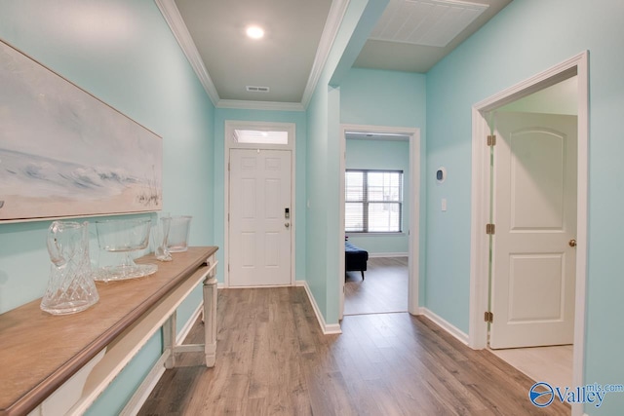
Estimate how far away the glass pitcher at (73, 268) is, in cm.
81.5
